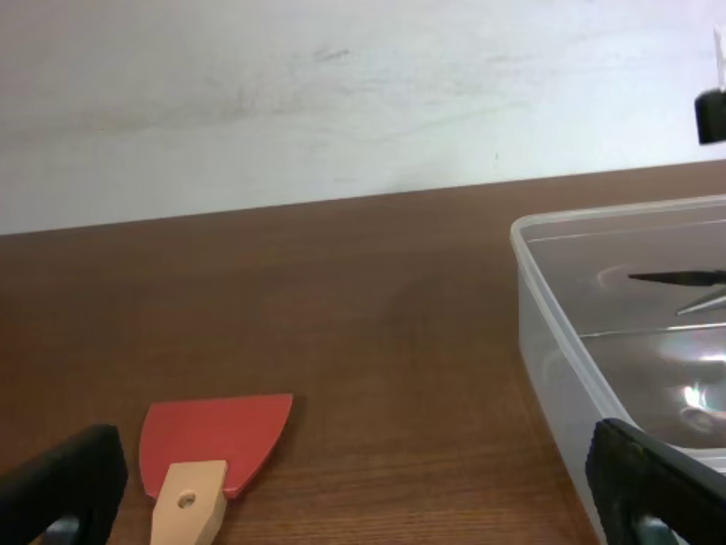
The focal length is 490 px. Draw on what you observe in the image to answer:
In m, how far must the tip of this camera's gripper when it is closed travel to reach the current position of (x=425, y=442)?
0.215

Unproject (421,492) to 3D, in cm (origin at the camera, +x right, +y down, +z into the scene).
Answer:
(3.2, 12.1, 26.8)

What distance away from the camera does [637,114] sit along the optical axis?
575 mm

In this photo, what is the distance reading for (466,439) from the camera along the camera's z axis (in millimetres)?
294

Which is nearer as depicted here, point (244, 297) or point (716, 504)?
point (716, 504)

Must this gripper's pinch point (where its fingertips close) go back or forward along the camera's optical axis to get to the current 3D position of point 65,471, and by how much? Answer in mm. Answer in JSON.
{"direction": "back", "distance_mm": 19}

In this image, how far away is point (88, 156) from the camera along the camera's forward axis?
1.937ft

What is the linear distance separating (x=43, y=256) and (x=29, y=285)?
0.240 ft

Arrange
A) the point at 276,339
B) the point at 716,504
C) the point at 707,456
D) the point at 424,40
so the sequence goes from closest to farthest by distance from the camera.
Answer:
the point at 716,504, the point at 707,456, the point at 276,339, the point at 424,40

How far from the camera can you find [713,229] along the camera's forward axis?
311mm

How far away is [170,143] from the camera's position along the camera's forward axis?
583mm

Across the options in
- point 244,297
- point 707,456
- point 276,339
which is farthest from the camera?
point 244,297

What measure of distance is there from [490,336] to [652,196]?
1.007 feet

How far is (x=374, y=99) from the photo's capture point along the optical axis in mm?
562

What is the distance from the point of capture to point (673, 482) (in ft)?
0.232

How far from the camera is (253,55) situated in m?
0.537

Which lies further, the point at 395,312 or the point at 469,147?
the point at 469,147

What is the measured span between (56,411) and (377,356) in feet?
0.777

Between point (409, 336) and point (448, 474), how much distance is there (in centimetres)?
12.4

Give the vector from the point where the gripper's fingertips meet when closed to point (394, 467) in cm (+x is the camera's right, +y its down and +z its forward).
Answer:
(1.9, 7.8, 18.8)

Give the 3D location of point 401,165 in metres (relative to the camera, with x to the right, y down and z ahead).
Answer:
(0.047, -0.130, 0.602)

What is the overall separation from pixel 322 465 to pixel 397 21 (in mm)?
451

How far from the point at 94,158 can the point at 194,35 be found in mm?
197

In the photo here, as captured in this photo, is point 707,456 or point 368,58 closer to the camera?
point 707,456

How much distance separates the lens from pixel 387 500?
265 mm

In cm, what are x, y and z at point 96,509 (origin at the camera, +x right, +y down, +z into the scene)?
(-4.7, 4.2, 8.5)

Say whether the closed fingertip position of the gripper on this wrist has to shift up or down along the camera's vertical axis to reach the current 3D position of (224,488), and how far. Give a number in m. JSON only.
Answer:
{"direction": "down", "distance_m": 0.084}
